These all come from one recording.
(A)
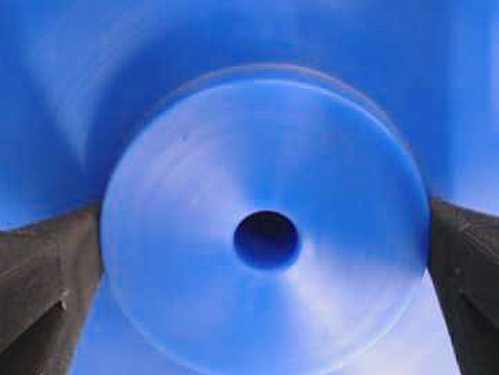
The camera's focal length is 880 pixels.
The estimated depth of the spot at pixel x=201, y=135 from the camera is 15.7cm.
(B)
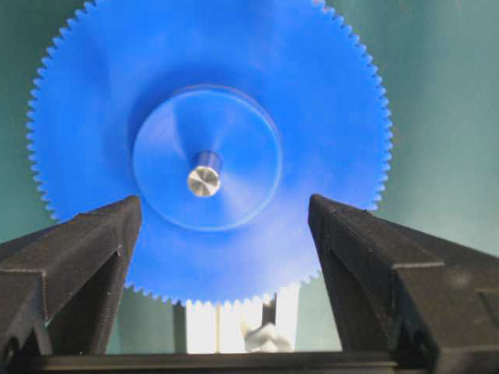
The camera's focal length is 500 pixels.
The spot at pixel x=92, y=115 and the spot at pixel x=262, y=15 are 7.4cm apart.
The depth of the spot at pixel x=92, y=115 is 18.1cm.
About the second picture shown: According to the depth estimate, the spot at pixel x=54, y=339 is 12.5cm from the camera.
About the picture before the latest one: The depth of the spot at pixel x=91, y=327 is 18.0cm.
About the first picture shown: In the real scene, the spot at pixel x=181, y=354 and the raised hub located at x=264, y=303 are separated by 1.9cm, point to point.
